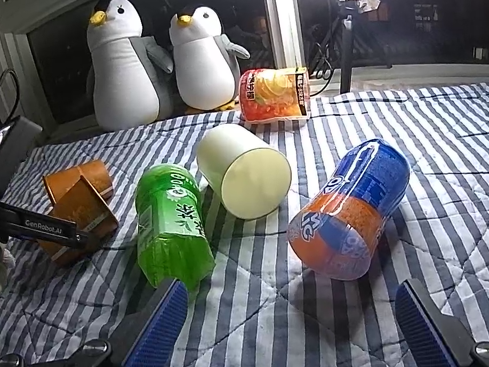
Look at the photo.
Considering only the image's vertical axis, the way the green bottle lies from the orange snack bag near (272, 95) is down.
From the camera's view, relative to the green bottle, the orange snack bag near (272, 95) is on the right.
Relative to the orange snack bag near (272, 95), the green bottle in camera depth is closer.
